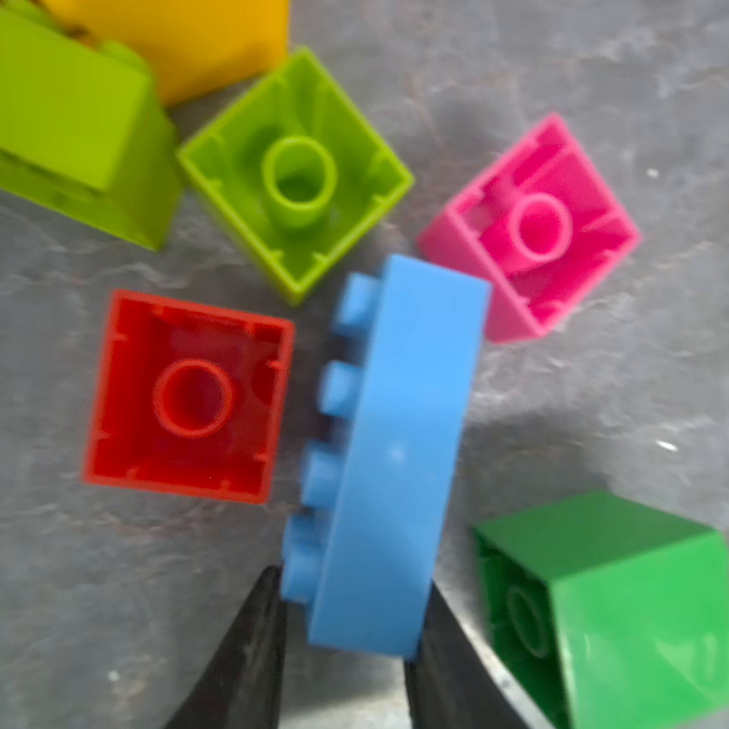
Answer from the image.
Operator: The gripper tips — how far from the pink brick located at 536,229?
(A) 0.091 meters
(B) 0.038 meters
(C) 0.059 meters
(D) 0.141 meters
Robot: (A)
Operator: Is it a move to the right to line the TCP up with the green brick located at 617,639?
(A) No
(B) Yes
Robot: (B)
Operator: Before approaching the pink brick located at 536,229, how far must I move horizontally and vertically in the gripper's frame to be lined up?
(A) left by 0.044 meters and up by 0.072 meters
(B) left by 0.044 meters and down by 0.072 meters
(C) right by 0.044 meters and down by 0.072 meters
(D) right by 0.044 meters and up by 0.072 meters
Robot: (D)
